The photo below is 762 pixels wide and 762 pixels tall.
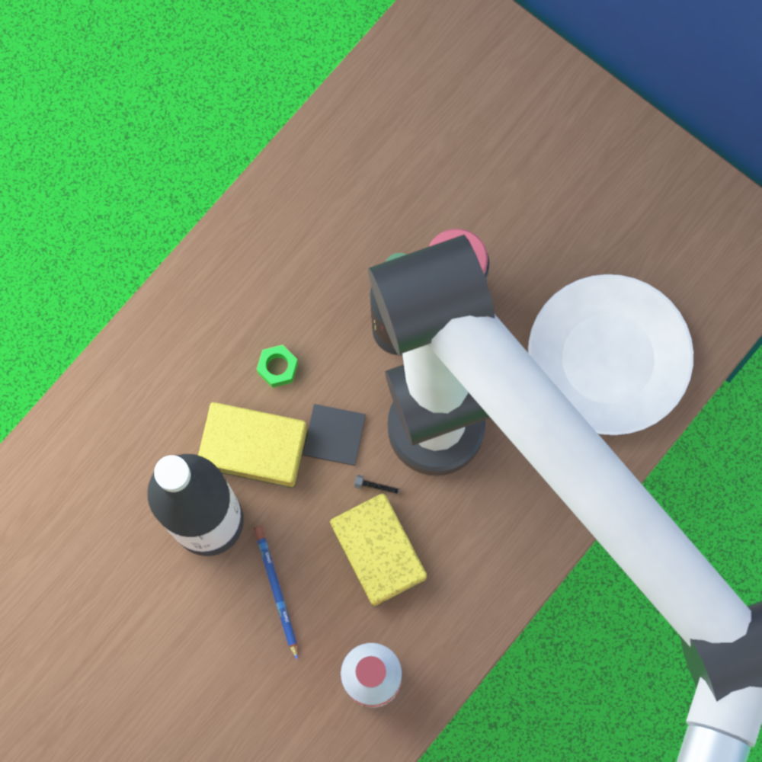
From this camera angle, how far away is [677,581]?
144.8cm

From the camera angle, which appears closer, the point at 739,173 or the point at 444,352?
the point at 444,352

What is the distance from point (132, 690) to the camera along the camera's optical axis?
1787 millimetres

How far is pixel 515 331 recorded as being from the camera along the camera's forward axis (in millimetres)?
1868

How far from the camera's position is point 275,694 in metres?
1.785

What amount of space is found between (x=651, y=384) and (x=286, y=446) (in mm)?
397

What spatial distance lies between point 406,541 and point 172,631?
0.863ft

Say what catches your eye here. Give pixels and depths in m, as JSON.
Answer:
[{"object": "bolt", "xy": [375, 485], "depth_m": 1.822}]

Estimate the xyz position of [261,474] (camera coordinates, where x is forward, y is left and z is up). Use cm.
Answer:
(179.6, 12.4, -9.7)

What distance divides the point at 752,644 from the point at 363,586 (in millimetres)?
463

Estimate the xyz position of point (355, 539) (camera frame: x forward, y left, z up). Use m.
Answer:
(1.783, 0.026, -0.165)

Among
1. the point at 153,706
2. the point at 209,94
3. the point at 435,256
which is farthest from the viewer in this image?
the point at 209,94

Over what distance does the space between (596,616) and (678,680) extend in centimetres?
14.8

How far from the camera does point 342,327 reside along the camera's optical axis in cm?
187.1

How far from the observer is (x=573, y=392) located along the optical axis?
1.847 metres

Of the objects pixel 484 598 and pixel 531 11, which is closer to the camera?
pixel 484 598

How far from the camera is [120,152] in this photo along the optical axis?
8.724 feet

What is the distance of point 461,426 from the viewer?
166.1cm
